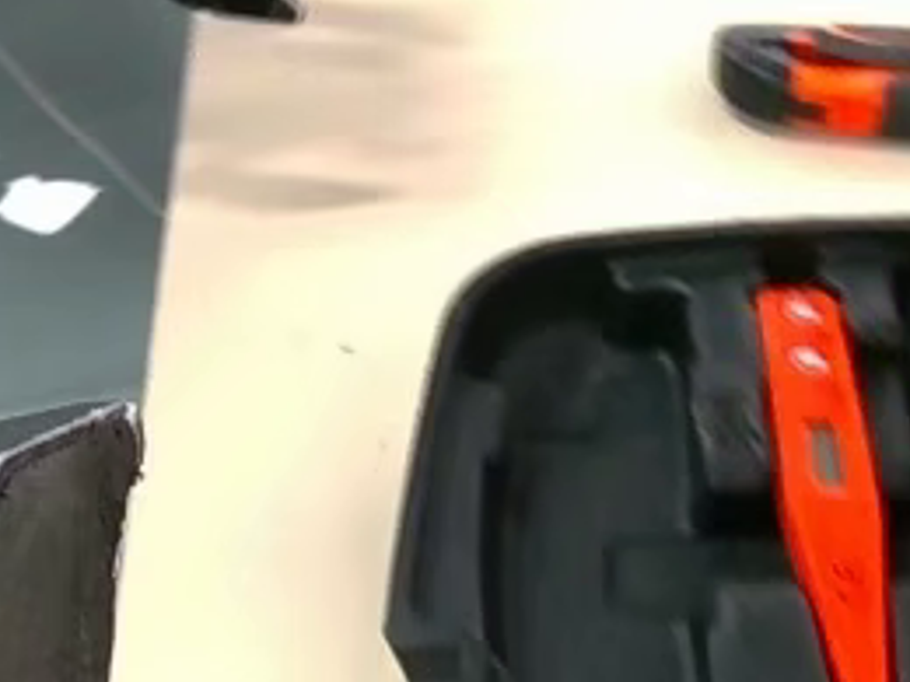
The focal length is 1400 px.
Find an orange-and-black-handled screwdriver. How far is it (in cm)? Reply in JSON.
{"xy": [820, 424], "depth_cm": 26.5}
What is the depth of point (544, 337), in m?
0.30
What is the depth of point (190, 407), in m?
0.31
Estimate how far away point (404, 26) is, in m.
0.41
